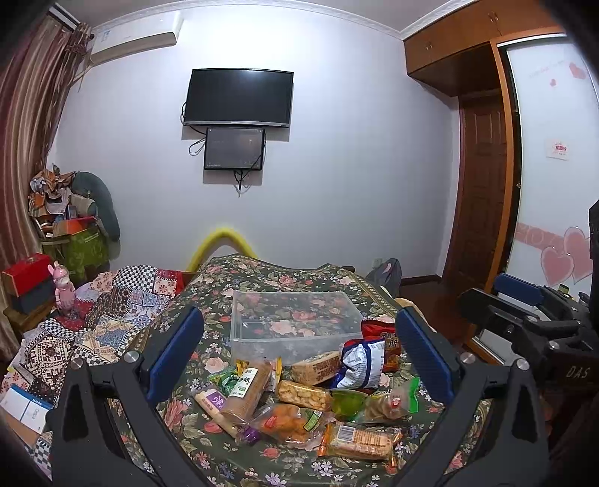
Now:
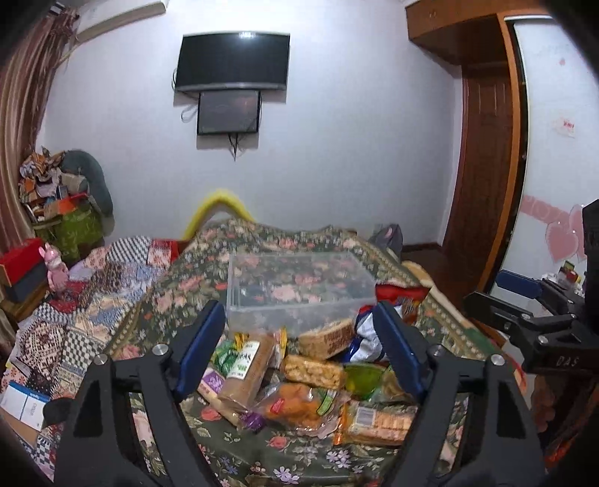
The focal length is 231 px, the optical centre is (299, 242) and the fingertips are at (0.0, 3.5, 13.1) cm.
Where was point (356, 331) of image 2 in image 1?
[343, 362]
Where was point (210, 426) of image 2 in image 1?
[212, 437]
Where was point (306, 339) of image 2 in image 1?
[298, 368]
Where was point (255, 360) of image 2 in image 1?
[253, 383]
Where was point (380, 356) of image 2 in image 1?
[364, 383]
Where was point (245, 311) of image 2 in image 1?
[246, 343]
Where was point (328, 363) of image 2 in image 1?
[315, 389]
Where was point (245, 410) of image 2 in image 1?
[243, 423]
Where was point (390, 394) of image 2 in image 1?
[371, 416]
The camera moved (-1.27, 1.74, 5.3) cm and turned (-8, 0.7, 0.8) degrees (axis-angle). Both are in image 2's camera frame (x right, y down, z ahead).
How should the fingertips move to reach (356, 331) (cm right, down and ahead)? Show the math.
Match in image 1: (343, 362)
Lens distortion: noticeable, but triangulation still works here
Without the rotation = (343, 362) rotated by (8, -0.7, -0.8) degrees = (339, 323)
Parallax in x = 339 − 356 = -17 px
Pixels from centre = 339 − 299 = 40 px
Depth = (focal length × move right − pixels from centre × move ahead) ÷ parallax = (231 × (-1.27) − 40 × 5.3) ÷ (-17) = (-293.37 − 212) ÷ (-17) = -505.37 ÷ (-17) = 29.7 cm
Right of the camera ≈ 8.0 cm
Down from the camera ≈ 12.3 cm
Offset = (right, down, depth) − fingertips = (8.0, 12.3, 29.7) − (0.0, 3.5, 13.1) = (8.0, 8.8, 16.6) cm
Between the fingers? no
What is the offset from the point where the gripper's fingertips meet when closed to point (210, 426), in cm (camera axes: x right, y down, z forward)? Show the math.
Match in image 1: (212, 437)
Lens distortion: too large to triangulate
Depth ≈ 19.3 cm
Right of the camera ≈ -10.5 cm
Down from the camera ≈ 21.7 cm
Offset = (right, down, depth) − fingertips = (-10.5, 21.7, 19.3) − (0.0, 3.5, 13.1) = (-10.5, 18.2, 6.2) cm
Between the fingers? no
